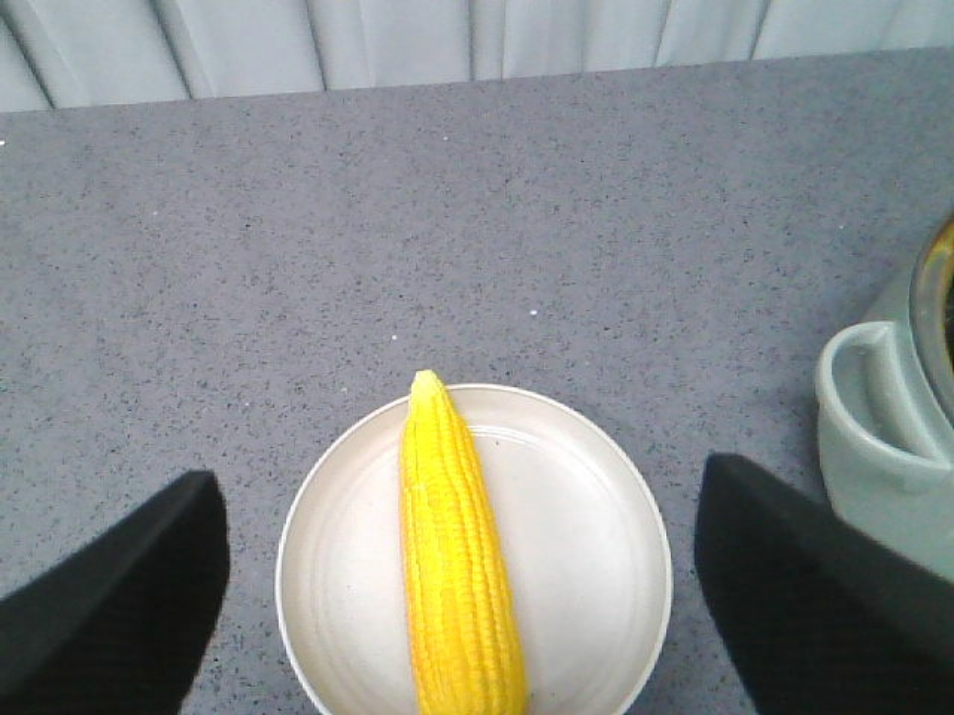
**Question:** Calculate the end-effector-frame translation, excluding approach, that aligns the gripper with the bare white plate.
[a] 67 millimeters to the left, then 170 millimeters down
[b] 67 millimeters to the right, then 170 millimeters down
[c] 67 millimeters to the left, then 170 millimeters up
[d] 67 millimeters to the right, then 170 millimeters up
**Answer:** [b] 67 millimeters to the right, then 170 millimeters down

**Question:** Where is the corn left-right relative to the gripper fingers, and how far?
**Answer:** 4 millimeters to the right

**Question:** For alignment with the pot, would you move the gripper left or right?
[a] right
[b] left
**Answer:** [a] right

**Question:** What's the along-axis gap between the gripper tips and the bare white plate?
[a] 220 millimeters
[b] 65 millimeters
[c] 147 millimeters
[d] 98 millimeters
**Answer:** [a] 220 millimeters

